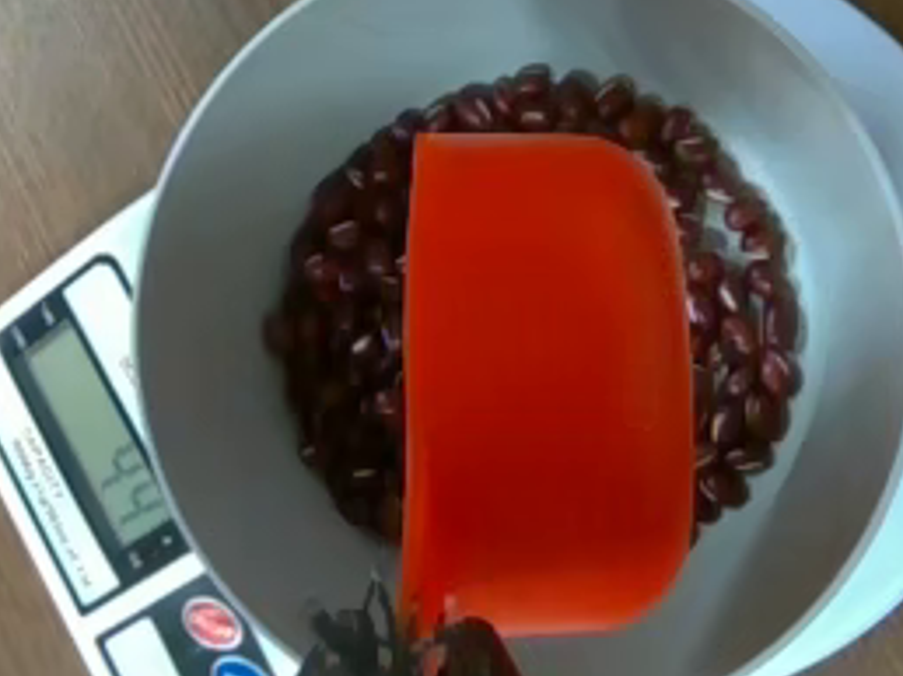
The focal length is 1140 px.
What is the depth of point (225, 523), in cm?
18.9
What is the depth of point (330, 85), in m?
0.200
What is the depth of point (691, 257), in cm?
20.0
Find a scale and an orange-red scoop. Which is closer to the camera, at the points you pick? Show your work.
Scale: pixel (194, 674), depth ~ 25.6 cm
Orange-red scoop: pixel (551, 383), depth ~ 10.9 cm
Comparison: 10.9 < 25.6
Answer: orange-red scoop
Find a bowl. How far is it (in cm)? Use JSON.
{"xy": [481, 1], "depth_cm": 18.9}
